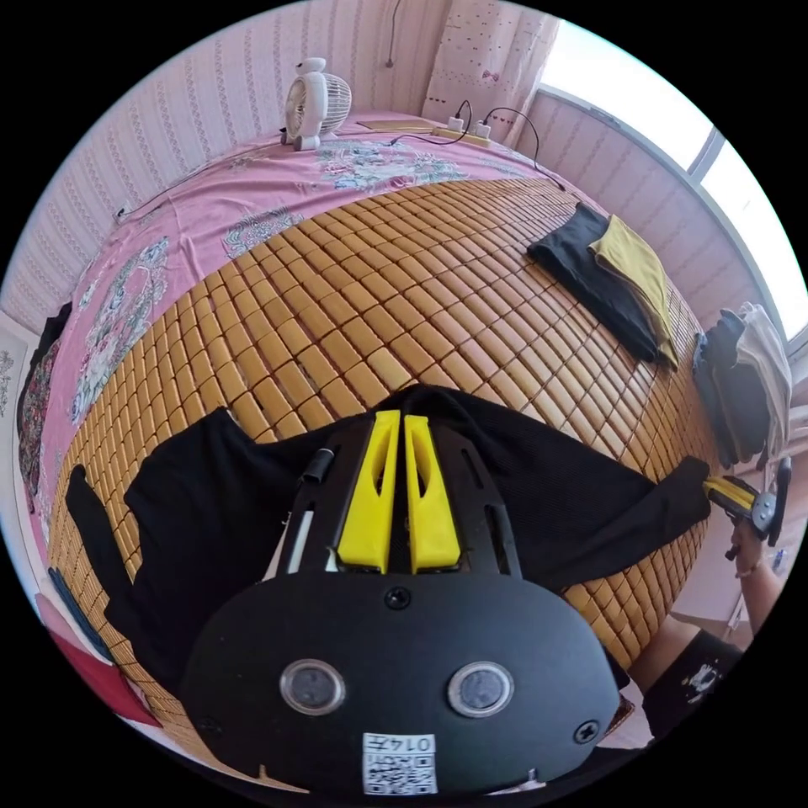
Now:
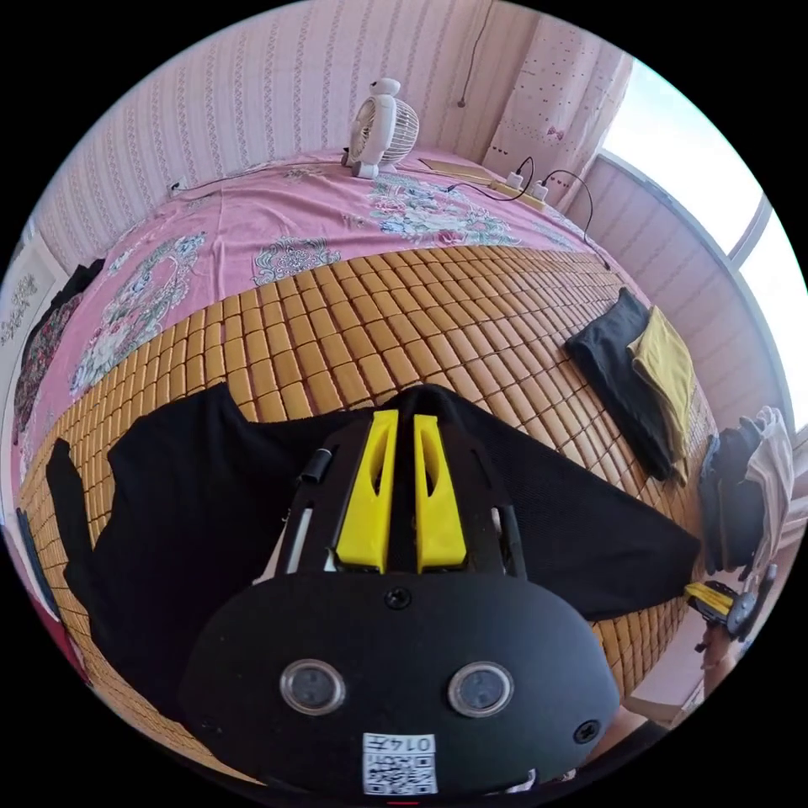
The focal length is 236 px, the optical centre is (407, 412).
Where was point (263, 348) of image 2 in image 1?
[252, 303]
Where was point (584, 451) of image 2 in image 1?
[566, 337]
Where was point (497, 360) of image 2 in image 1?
[466, 270]
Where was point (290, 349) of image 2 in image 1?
[278, 297]
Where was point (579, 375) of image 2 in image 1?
[547, 275]
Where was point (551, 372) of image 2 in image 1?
[519, 274]
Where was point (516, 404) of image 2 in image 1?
[491, 302]
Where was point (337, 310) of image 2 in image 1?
[312, 257]
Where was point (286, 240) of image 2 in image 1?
[249, 216]
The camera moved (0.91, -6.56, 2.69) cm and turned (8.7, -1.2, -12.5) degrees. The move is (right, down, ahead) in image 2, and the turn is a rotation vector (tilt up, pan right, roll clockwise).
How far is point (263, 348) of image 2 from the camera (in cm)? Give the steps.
Match in image 1: (252, 303)
Lens distortion: too large to triangulate
Depth: about 25.0 cm
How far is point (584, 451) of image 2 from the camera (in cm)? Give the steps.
Match in image 1: (566, 337)
Lens distortion: too large to triangulate
Depth: about 26.4 cm
